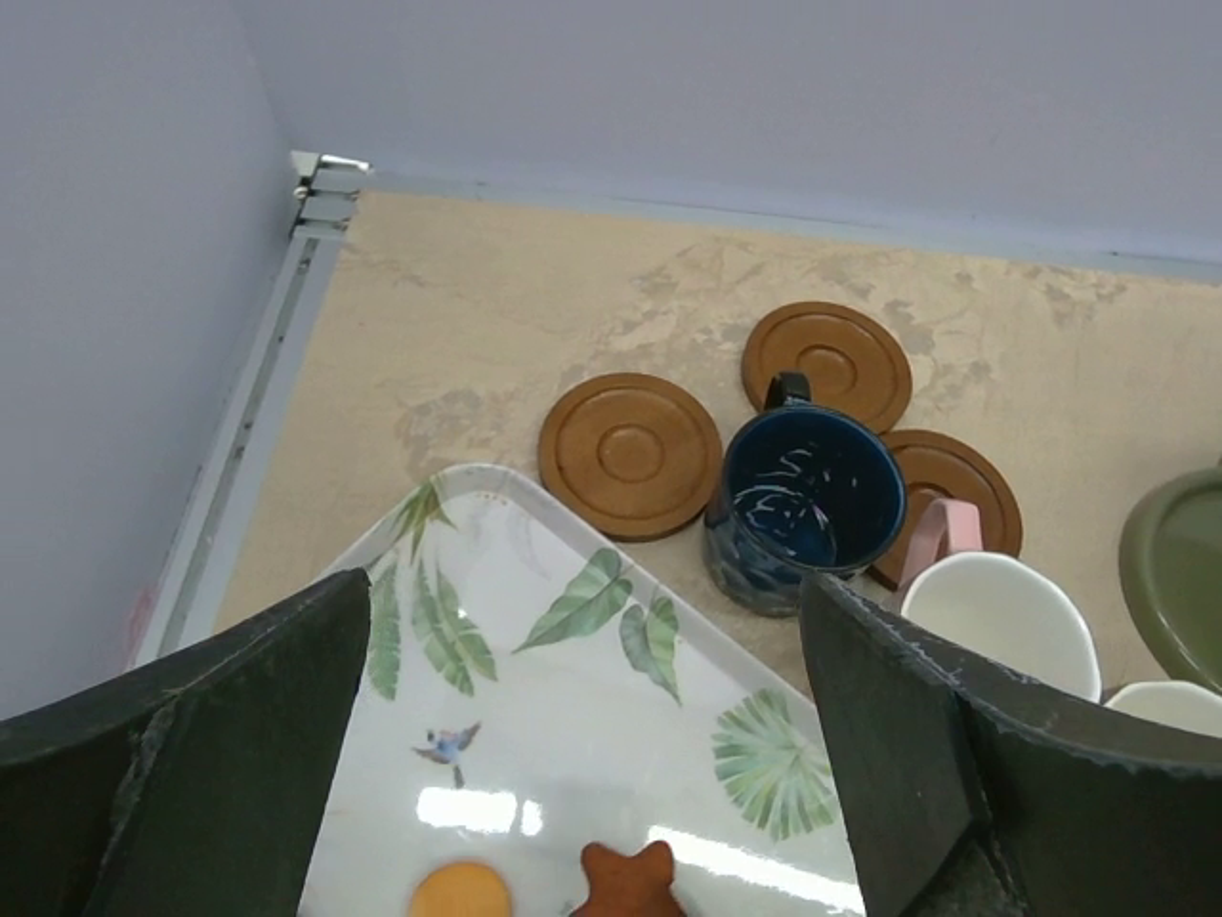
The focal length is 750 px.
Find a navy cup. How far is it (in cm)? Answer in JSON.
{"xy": [802, 505], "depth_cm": 41.4}
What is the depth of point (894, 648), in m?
0.101
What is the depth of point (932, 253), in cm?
54.8
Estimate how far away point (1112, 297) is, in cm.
54.0
